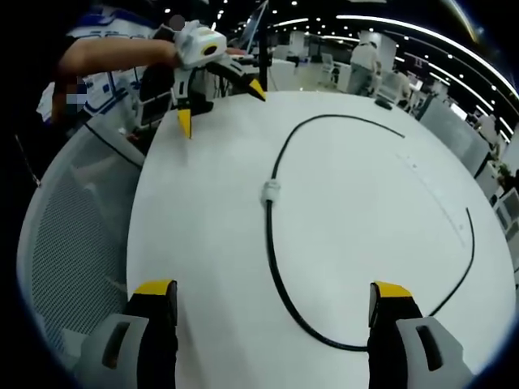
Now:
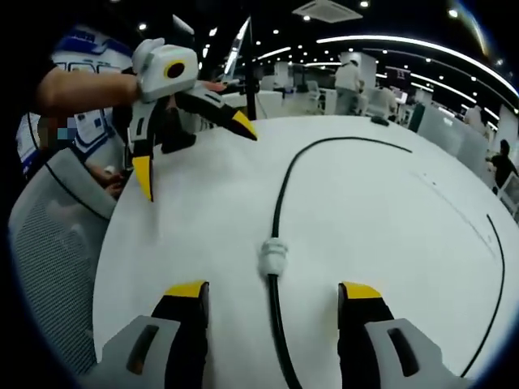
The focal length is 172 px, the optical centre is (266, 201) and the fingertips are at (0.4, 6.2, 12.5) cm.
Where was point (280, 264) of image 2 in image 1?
[275, 195]
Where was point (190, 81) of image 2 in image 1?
[219, 55]
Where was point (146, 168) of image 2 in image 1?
[188, 117]
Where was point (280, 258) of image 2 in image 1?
[275, 192]
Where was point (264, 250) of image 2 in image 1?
[265, 186]
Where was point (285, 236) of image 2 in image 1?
[279, 181]
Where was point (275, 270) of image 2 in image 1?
[271, 198]
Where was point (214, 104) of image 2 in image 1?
[236, 72]
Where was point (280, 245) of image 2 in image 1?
[276, 183]
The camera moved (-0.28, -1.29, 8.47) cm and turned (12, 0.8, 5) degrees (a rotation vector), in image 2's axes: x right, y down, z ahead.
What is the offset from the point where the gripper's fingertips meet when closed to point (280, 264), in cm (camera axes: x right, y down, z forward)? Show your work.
Same point in image 1: (275, 195)
Lens distortion: too large to triangulate
Depth by eye: about 13.5 cm
Right of the camera: about 1.2 cm
Down from the camera: about 5.2 cm
From the fingertips = (right, down, depth) - fingertips = (1.2, 5.2, 13.5) - (0.4, 6.2, 12.5) = (0.8, -1.0, 1.0) cm
Would closing now pinch that exact spot? maybe
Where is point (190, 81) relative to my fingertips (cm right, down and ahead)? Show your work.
Same point in image 1: (219, 55)
Lens distortion: too large to triangulate
Depth by eye: about 16.8 cm
Right of the camera: about -9.9 cm
Down from the camera: about -15.7 cm
From the fingertips = (right, down, depth) - fingertips = (-9.9, -15.7, 16.8) - (0.4, 6.2, 12.5) = (-10.3, -21.9, 4.3) cm
Would closing now pinch that exact spot? no
